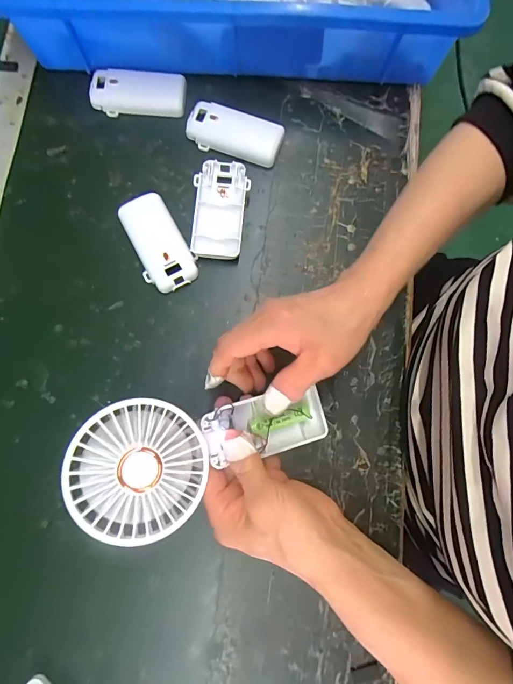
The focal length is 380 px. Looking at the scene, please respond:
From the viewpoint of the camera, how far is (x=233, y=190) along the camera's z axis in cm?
36.3

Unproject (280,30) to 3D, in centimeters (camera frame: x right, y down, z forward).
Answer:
(2.2, -27.4, 33.2)

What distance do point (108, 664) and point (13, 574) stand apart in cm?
10.3

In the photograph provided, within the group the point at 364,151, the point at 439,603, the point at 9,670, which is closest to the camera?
the point at 439,603

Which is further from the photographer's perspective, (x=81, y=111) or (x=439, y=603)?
(x=81, y=111)

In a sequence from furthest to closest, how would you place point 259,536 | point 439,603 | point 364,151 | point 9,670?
point 364,151 → point 9,670 → point 439,603 → point 259,536

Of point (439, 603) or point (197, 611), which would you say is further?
point (197, 611)

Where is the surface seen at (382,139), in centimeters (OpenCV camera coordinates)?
(12.7, -20.6, 38.3)

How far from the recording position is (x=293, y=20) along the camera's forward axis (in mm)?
322

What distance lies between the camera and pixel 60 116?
1.269ft

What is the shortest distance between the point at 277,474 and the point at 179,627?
0.474 feet

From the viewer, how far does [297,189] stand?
37.3cm

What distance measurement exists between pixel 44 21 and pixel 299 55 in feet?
0.754

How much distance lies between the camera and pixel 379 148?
38.2 cm

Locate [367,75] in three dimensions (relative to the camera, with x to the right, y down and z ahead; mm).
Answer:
(112, -270, 382)

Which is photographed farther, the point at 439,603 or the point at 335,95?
the point at 335,95

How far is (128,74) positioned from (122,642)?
1.680 ft

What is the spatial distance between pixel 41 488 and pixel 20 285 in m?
0.180

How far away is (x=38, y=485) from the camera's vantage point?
31.4cm

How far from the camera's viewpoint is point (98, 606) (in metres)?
0.299

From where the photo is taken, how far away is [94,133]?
0.382 m

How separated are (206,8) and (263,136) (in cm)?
10.8

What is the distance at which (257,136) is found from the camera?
375 mm
